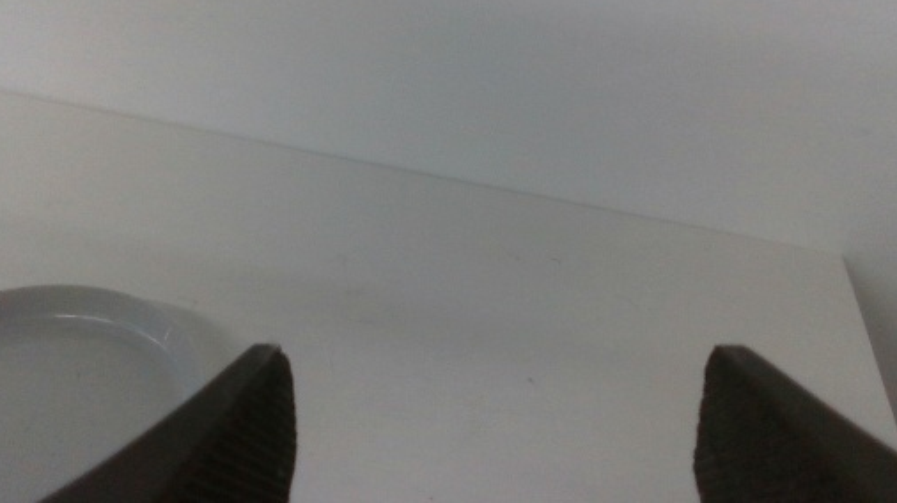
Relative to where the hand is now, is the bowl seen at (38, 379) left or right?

Left

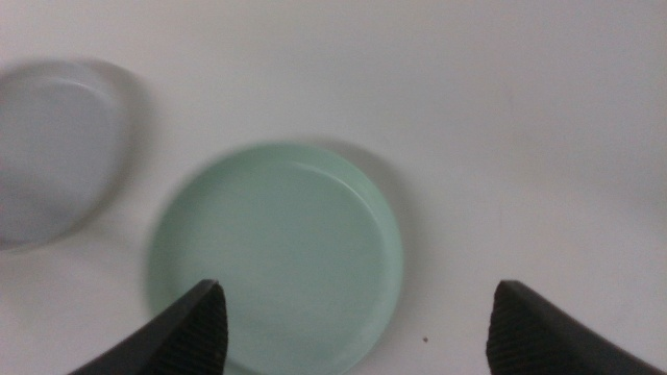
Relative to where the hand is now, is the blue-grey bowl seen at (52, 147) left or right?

Left

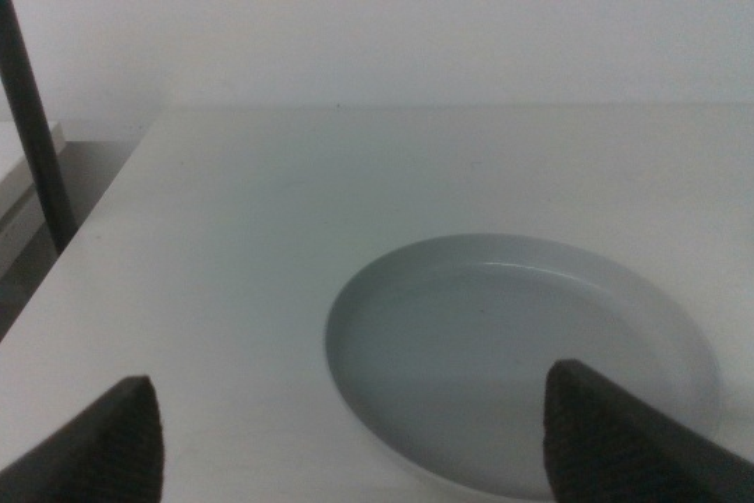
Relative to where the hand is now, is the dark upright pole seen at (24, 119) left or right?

Left

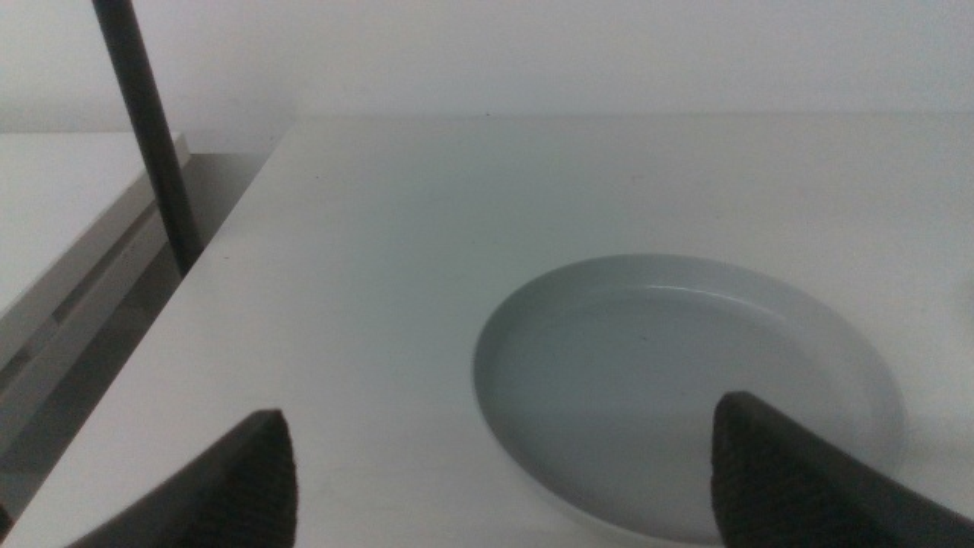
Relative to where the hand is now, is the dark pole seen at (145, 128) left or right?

Left

